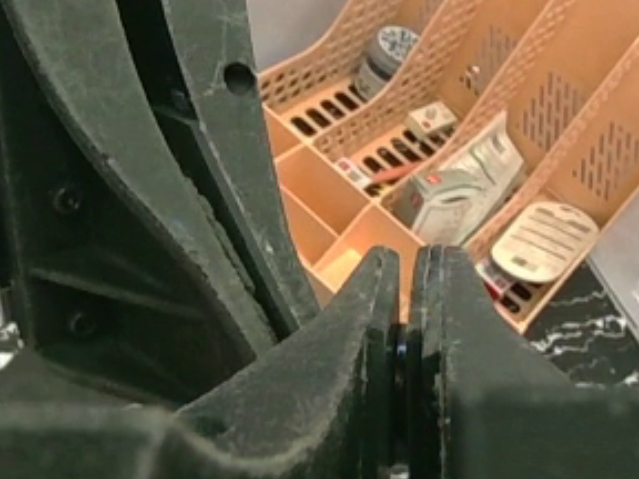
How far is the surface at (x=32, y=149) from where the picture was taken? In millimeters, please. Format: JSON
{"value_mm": 193}
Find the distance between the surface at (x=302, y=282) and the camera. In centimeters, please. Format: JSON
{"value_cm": 17.5}
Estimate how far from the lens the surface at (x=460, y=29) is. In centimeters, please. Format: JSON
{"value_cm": 86.2}
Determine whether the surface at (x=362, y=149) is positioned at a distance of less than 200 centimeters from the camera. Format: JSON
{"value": true}
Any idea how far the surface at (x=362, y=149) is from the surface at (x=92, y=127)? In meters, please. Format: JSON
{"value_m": 0.727}
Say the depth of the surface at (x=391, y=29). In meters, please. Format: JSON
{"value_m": 0.912}
